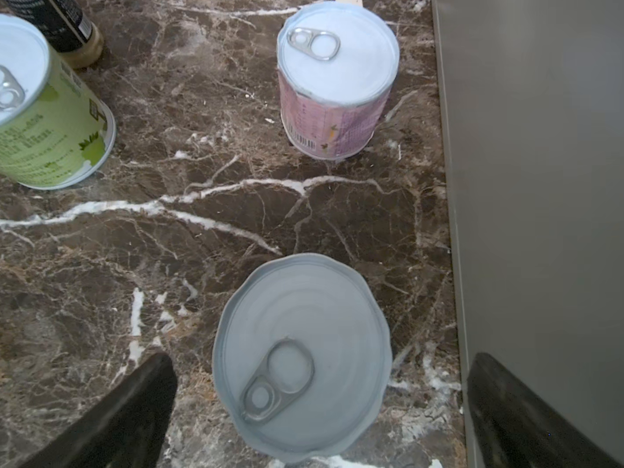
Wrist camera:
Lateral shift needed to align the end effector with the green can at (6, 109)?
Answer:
15.8 cm to the left
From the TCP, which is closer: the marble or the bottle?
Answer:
The marble
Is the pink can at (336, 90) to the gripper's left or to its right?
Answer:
Right
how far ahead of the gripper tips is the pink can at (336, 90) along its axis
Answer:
Approx. 12.0 cm
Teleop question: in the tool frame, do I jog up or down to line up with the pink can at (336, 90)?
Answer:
Up
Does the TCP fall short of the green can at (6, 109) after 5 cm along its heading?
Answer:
Yes
